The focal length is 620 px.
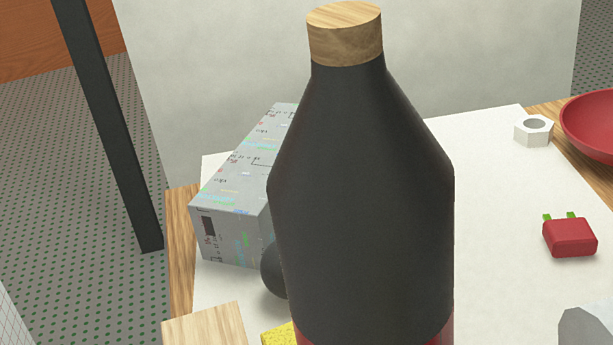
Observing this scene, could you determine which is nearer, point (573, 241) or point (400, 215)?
point (400, 215)

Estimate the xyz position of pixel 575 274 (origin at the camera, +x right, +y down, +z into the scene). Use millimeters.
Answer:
(232, 88, 534)

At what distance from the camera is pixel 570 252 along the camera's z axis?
0.546 metres

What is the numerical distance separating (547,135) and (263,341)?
1.340 ft

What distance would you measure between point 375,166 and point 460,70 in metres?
0.684

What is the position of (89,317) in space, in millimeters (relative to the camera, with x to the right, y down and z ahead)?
(-612, 410, 1748)

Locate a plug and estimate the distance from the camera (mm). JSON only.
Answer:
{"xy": [568, 236], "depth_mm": 545}

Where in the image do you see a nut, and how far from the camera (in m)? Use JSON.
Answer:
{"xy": [533, 131], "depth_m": 0.691}

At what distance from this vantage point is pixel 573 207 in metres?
0.608

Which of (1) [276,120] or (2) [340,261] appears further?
(1) [276,120]

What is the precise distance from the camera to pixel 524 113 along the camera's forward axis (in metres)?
0.763

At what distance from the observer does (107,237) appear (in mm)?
2049

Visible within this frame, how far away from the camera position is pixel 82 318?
1.749m

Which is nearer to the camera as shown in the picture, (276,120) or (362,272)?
(362,272)

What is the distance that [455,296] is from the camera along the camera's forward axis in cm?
53.1

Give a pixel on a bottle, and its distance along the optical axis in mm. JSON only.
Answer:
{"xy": [362, 198], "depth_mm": 253}

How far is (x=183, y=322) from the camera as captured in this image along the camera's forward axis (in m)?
0.465

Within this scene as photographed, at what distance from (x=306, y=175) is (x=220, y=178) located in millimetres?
354

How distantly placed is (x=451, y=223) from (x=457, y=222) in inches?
13.35

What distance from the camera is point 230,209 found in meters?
0.561
